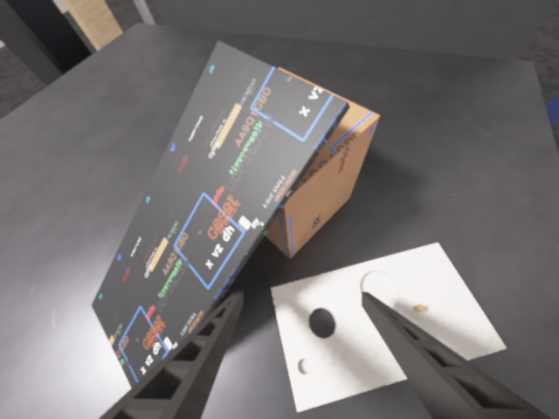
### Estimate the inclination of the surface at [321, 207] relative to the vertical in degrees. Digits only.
0

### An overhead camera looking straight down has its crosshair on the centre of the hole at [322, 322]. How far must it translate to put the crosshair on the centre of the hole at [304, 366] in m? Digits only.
0.033

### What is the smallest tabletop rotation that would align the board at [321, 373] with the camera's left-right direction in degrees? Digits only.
14

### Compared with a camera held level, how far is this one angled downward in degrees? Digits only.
60

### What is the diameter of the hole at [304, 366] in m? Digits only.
0.010

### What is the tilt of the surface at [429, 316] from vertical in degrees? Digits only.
90

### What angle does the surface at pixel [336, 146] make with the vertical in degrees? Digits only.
89

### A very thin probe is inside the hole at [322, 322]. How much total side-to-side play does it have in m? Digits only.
0.022

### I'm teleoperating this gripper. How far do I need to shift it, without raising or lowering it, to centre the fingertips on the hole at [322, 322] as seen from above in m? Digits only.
0.020

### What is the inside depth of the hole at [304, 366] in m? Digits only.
0.006

